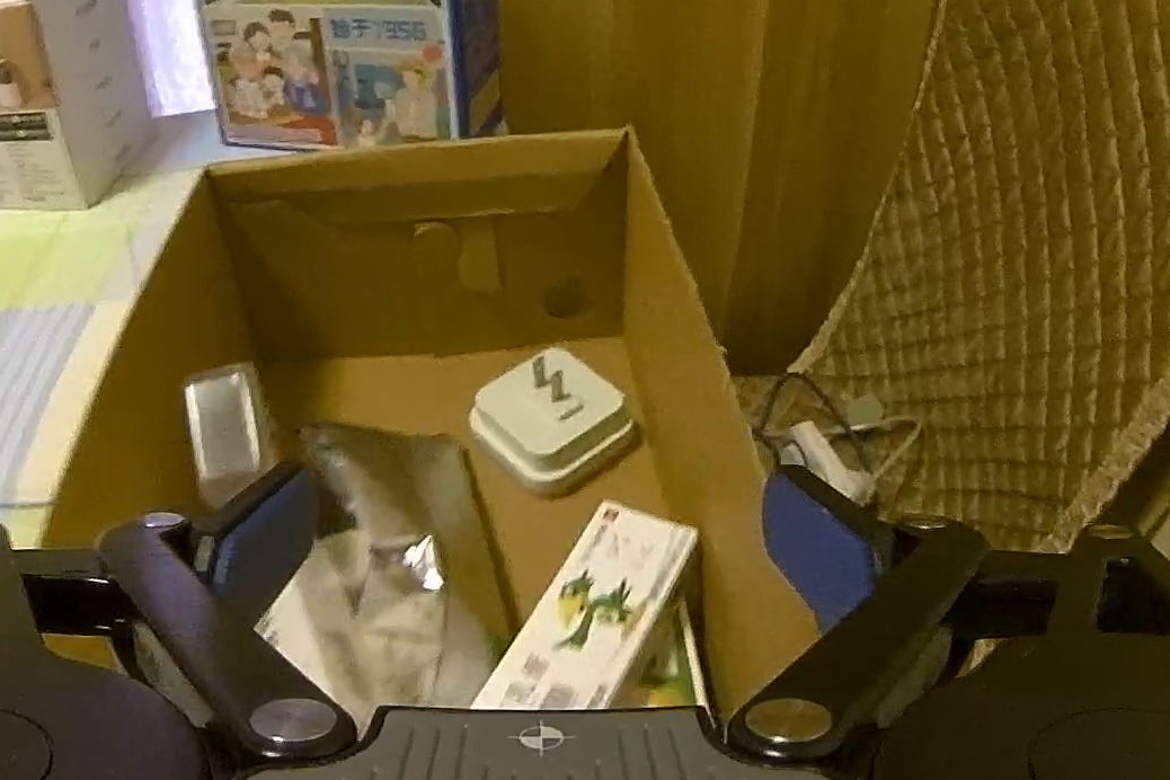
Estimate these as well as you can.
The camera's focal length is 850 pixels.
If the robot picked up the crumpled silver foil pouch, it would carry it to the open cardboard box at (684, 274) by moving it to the right in the frame.
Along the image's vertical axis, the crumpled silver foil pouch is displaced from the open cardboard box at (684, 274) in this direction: down.
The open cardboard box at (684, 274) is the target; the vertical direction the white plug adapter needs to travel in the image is up.
